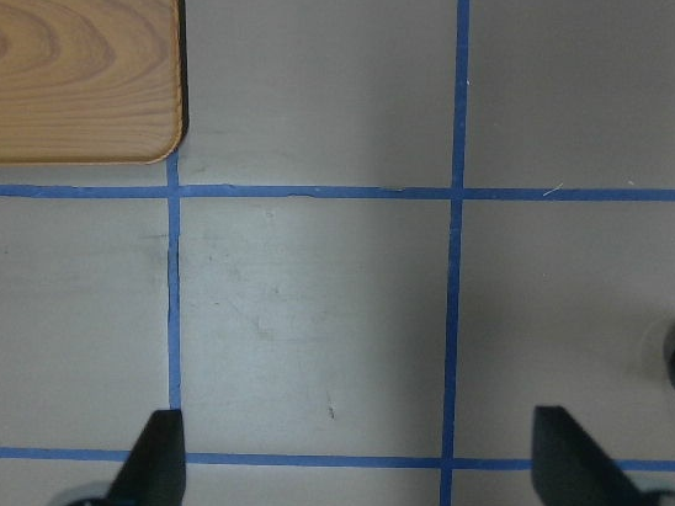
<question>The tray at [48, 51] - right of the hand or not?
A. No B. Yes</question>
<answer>A.</answer>
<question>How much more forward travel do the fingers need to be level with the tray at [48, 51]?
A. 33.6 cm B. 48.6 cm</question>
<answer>A.</answer>
